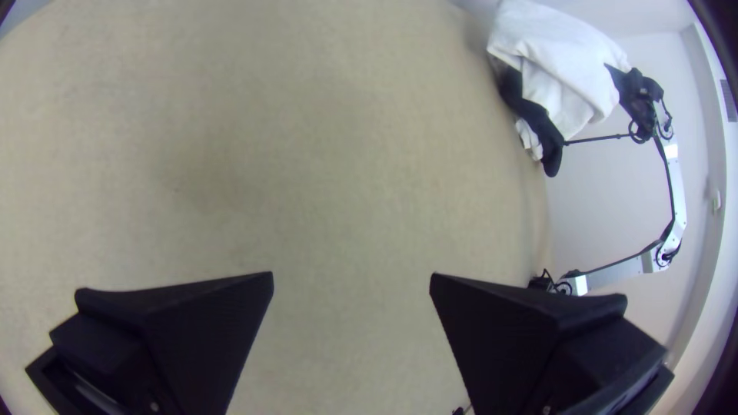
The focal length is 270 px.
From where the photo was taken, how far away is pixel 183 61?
6.02 inches

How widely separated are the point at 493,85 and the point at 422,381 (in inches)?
21.45

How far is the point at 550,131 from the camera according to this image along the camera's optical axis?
1.485 ft

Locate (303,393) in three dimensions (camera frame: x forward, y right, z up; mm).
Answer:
(200, -43, -165)

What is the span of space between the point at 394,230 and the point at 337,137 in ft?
0.350

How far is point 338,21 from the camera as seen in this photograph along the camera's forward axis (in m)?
0.236

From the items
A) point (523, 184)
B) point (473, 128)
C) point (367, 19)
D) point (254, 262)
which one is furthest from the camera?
point (523, 184)

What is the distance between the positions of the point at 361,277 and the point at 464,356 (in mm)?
167

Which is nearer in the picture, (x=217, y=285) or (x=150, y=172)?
(x=217, y=285)

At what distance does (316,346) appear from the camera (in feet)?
0.692

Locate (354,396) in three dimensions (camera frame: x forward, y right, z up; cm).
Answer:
(23.1, 0.5, -19.4)

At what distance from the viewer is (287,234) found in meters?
0.202

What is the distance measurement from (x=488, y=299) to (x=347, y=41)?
275 millimetres

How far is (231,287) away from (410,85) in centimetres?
30.2

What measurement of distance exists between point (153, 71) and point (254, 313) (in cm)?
19.3

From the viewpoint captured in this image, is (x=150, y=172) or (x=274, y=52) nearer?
(x=150, y=172)

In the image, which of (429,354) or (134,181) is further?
(429,354)

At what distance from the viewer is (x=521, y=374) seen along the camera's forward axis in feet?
0.156

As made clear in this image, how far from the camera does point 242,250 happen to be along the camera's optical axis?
182 mm

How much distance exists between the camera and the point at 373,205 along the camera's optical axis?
25.1 cm

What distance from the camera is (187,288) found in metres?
0.063

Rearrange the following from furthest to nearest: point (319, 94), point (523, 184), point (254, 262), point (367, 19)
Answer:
point (523, 184), point (367, 19), point (319, 94), point (254, 262)

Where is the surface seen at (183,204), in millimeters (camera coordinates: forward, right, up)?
(158, -116, 6)
